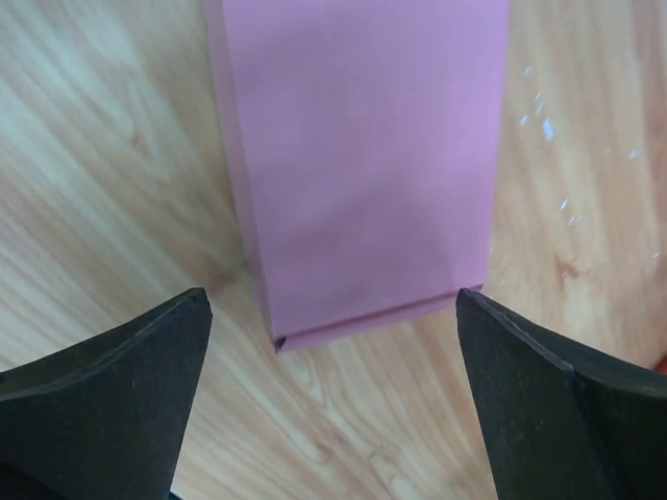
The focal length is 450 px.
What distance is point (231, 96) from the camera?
0.126 metres

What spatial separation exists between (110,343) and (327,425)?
0.130 meters

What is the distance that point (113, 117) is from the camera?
125 mm

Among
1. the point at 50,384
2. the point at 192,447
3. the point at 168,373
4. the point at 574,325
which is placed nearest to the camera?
the point at 50,384

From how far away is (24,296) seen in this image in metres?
0.136

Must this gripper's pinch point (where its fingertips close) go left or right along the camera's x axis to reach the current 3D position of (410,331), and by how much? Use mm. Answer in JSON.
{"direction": "right", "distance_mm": 39}

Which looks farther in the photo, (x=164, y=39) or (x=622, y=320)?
(x=622, y=320)

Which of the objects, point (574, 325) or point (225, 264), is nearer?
point (225, 264)

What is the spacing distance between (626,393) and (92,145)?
136mm

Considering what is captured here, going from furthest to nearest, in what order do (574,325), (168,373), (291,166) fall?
(574,325) → (291,166) → (168,373)

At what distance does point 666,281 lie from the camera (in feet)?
0.816

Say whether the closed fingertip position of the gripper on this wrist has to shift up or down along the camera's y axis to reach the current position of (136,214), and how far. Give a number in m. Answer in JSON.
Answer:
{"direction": "up", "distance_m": 0.028}

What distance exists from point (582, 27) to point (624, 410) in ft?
0.509

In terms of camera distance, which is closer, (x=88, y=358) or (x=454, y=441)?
(x=88, y=358)

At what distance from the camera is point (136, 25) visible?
0.118 metres

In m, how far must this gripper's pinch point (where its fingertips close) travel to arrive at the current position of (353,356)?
0.053

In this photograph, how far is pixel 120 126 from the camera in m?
0.127

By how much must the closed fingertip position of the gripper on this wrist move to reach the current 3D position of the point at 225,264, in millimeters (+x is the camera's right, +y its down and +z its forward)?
(-32, -12, 5)

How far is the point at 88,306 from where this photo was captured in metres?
0.144

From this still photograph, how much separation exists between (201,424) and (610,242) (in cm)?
20.7

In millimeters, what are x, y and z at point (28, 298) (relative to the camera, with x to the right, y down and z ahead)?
(-94, 15, 137)

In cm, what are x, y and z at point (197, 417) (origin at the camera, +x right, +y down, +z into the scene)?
(-5.4, 6.6, 17.6)

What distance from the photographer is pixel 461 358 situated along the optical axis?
21.6cm

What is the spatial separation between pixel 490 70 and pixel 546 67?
3.6cm

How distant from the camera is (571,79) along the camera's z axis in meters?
0.172

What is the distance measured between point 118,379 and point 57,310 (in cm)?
7.1

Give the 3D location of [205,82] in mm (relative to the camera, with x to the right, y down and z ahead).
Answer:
(-37, -49, 130)
